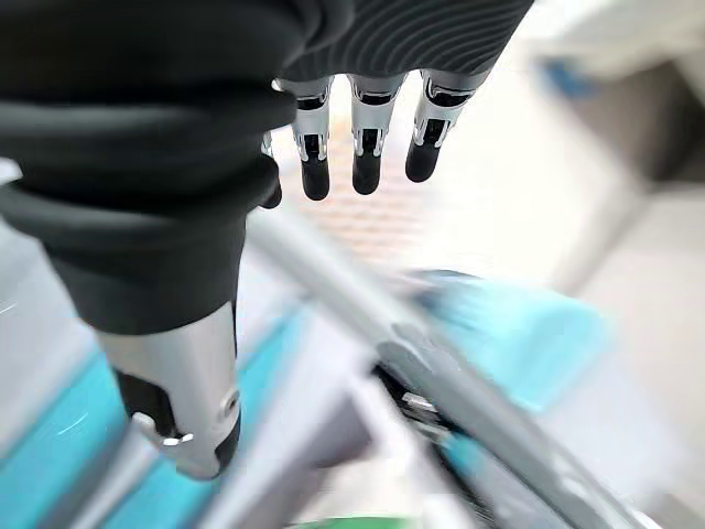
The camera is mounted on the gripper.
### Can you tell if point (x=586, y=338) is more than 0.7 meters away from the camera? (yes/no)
no

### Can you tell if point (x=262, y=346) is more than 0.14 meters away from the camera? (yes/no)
yes

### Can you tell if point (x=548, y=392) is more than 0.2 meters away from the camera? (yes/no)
yes

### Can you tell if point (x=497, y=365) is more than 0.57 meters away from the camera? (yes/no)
no

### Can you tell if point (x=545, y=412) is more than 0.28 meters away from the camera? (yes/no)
yes

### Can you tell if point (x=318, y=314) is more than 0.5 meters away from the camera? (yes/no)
no

